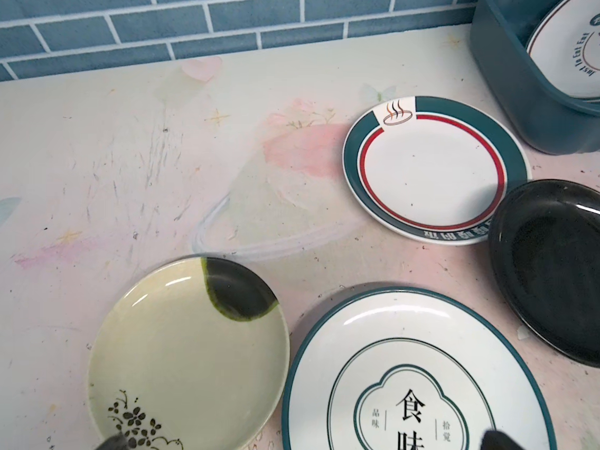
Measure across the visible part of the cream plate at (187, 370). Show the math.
Real span ≈ 15.1 cm
Edges: (116, 303), (263, 424)
Span in the image = √((263 − 116)² + (424 − 303)²) = 190 px
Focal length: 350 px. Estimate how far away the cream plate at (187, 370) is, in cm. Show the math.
Depth = focal length × real span ÷ span in the image = 350 × 15.1 ÷ 190 = 27.8 cm
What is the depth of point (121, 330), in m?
0.290
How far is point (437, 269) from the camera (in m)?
0.321
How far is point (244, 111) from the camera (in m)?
0.423
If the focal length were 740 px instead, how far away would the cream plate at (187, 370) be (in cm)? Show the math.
Depth = focal length × real span ÷ span in the image = 740 × 15.1 ÷ 190 = 58.8 cm
